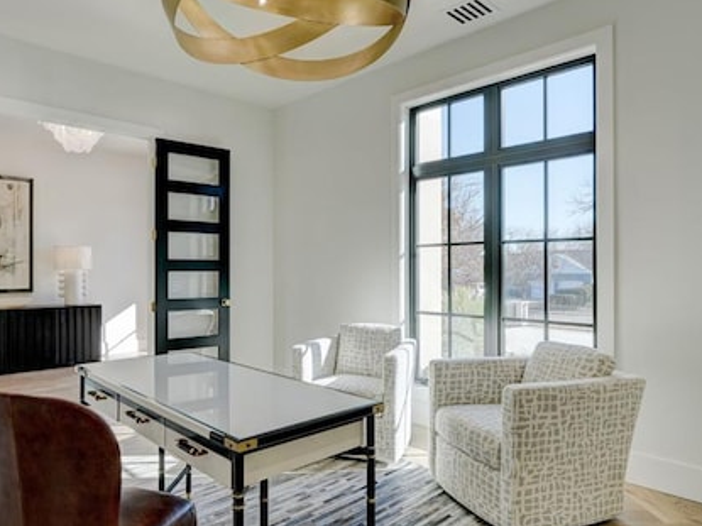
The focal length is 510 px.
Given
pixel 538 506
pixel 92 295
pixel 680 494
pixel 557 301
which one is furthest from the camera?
pixel 92 295

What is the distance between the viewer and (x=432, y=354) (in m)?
4.15

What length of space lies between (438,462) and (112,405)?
1.79 m

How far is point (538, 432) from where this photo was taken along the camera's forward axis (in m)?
2.36

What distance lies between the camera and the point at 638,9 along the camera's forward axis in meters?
3.16

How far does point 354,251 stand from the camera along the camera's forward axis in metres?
4.60

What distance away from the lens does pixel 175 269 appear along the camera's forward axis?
4.50 metres

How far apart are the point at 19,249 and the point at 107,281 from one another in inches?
47.9

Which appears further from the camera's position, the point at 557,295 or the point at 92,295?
the point at 92,295

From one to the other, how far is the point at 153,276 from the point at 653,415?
147 inches

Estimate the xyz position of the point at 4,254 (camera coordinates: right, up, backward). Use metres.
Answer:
(-4.25, 0.10, -5.84)

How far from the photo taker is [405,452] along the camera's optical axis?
3.47 metres

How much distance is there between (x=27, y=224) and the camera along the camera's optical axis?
19.8 ft

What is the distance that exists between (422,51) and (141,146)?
14.0 ft

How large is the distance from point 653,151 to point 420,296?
1844 millimetres

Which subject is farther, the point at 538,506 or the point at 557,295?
the point at 557,295

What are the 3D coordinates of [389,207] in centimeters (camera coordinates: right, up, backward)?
(30, 46, -433)

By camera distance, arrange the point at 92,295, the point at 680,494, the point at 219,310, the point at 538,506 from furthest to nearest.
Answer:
the point at 92,295
the point at 219,310
the point at 680,494
the point at 538,506

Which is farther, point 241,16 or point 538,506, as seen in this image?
point 241,16

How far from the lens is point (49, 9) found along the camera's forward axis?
10.6ft

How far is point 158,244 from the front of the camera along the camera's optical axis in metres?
4.35

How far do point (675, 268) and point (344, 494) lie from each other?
7.13ft

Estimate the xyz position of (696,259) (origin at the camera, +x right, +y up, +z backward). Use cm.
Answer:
(180, 1, -293)
